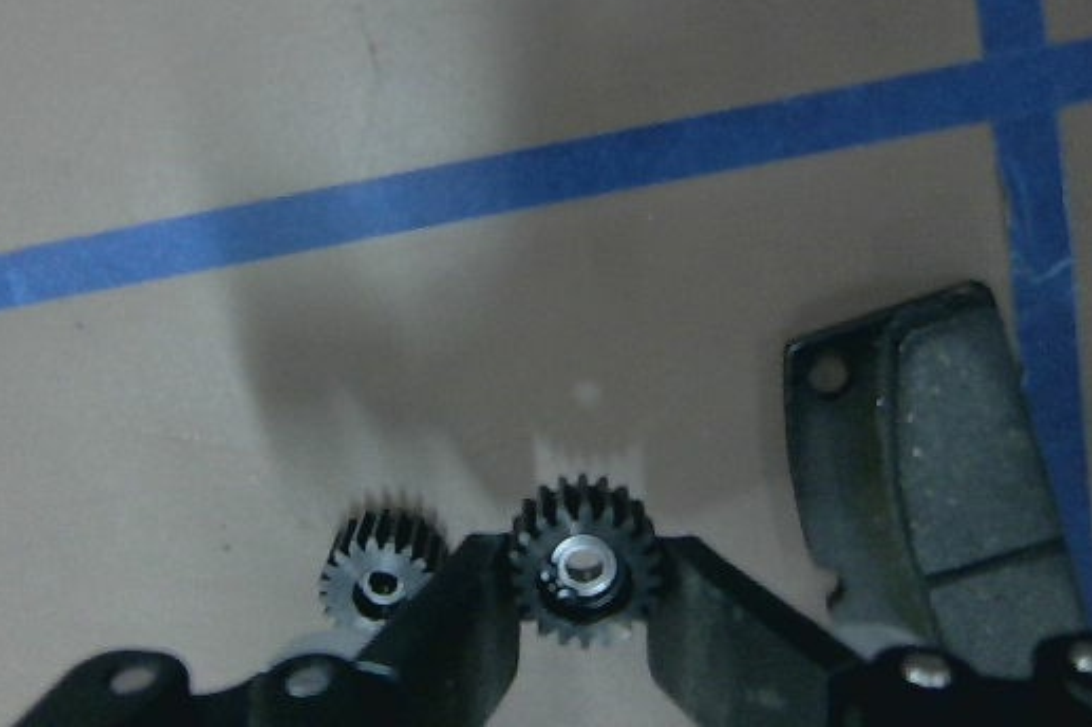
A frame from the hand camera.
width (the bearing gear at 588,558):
2.1 cm
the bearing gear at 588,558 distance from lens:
14.2 cm
